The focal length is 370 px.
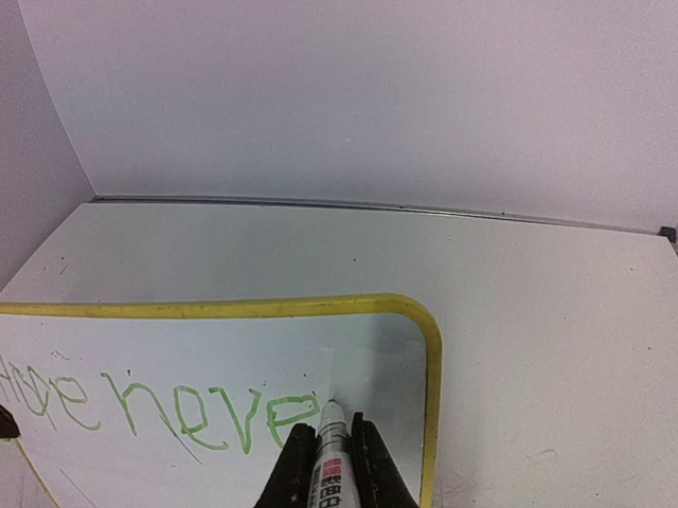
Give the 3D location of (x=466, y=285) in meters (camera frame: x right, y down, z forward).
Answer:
(0.151, 0.033, 0.390)

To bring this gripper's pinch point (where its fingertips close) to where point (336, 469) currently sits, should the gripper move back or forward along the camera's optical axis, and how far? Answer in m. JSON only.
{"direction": "back", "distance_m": 0.027}

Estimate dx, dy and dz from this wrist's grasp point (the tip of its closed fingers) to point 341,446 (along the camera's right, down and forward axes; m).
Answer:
(0.000, -0.006, -0.014)

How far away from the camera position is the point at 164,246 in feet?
1.698

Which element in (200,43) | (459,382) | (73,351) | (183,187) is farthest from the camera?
(183,187)

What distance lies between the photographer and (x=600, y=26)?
11.33 inches

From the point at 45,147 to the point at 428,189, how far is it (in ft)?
2.494

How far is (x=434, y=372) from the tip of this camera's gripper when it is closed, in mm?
55

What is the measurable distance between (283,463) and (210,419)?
95mm

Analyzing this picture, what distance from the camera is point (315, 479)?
66 millimetres

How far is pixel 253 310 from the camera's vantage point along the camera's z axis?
0.134 meters

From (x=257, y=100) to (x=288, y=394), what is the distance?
45.5cm

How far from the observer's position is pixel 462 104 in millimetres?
417

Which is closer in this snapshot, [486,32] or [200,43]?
[486,32]

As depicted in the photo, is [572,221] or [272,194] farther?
[272,194]

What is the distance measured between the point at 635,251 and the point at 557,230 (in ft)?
0.402

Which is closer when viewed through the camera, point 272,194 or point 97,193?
point 272,194

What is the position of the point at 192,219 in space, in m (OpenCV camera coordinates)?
(-0.226, -0.059, 0.560)

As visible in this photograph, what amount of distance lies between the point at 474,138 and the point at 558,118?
0.120m

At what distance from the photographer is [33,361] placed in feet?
0.521

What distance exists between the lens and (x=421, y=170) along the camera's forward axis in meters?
0.499

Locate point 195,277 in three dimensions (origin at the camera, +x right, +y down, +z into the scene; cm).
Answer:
(-17.9, 2.9, 45.7)

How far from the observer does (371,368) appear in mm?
135

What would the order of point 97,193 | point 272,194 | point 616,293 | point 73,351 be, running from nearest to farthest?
point 73,351, point 616,293, point 272,194, point 97,193

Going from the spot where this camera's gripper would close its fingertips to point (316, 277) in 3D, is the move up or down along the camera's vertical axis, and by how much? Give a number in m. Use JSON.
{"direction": "up", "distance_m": 0.025}

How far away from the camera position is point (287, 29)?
0.406 meters

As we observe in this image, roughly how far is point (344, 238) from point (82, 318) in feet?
1.187
